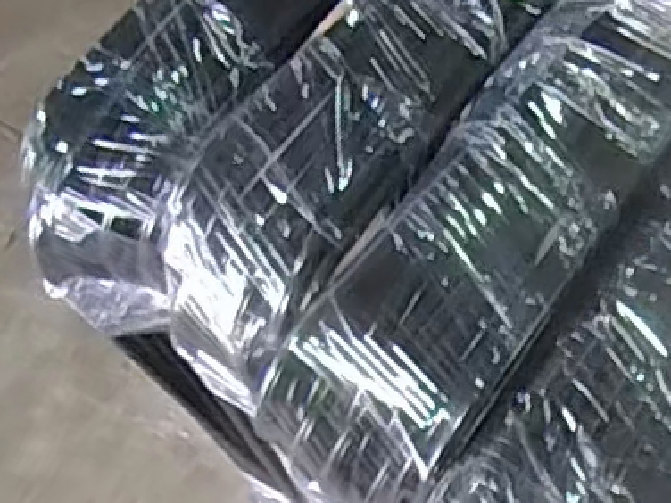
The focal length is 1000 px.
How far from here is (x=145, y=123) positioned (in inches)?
23.08

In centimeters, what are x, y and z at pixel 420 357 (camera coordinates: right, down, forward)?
(4.1, 5.0, 47.5)

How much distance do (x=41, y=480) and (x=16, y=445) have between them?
0.066 meters

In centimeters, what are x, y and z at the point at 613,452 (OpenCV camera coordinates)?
(12.2, 8.8, 42.8)

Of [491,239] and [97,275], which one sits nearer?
[491,239]

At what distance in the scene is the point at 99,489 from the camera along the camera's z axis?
1.422 meters

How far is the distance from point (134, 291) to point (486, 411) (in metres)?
0.269

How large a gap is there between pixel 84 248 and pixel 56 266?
0.024 metres

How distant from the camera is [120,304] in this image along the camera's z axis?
64.6cm

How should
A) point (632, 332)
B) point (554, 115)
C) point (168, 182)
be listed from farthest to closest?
1. point (168, 182)
2. point (554, 115)
3. point (632, 332)

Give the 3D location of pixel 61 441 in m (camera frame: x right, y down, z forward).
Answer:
(-0.374, 0.264, 1.465)

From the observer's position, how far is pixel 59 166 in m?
0.583

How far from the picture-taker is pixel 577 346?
0.449 meters

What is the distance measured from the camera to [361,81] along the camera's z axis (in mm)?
561

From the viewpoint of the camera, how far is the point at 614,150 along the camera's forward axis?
19.56 inches

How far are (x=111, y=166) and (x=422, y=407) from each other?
0.781 ft

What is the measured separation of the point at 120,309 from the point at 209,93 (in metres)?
0.156

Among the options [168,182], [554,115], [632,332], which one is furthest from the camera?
[168,182]

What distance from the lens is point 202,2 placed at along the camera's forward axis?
2.018ft

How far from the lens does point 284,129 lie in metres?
0.559

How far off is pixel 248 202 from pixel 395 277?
100mm

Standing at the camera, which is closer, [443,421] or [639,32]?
[443,421]
